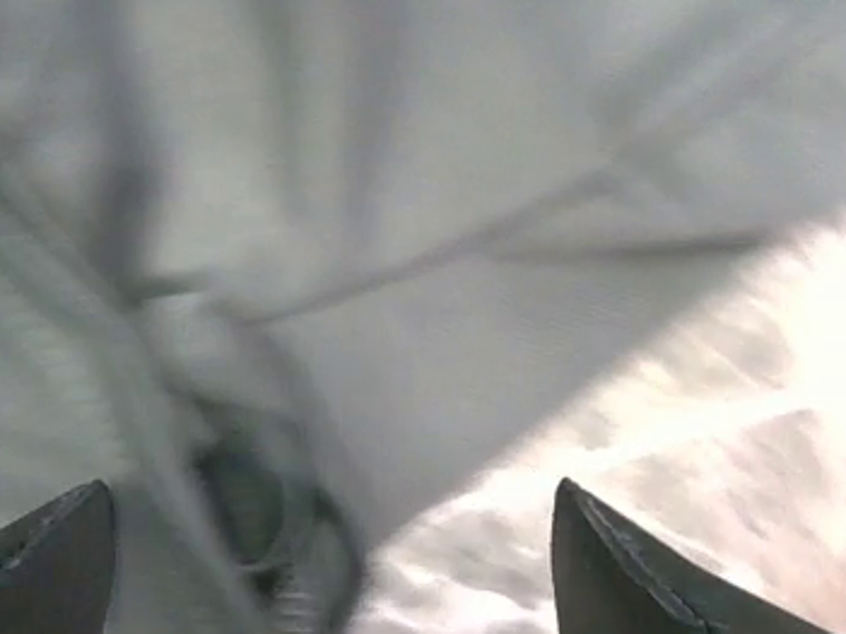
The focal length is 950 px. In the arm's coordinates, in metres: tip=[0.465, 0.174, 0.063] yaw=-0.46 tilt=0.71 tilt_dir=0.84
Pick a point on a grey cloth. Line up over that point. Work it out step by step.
Grey cloth: pixel (345, 128)
Spot straight below the gripper: (285, 435)
Gap right in the image ≈ 0.012 m
Gap up in the image ≈ 0.061 m
Image right, in the arm's axes = (cos(yaw), sin(yaw)) = (cos(-0.46), sin(-0.46)) = (0.896, -0.444)
Image up, in the arm's axes = (-sin(yaw), cos(yaw)) = (0.444, 0.896)
Move = gap right * image right + gap up * image up = 0.012 * (0.896, -0.444) + 0.061 * (0.444, 0.896) = (0.038, 0.049) m
Target = tip + move = (0.465, 0.174) + (0.038, 0.049) = (0.503, 0.223) m
Distance to move = sqrt(0.038^2 + 0.049^2) = 0.062 m
Already lined up (within 0.02 m)? 0.062 >= 0.02, so no
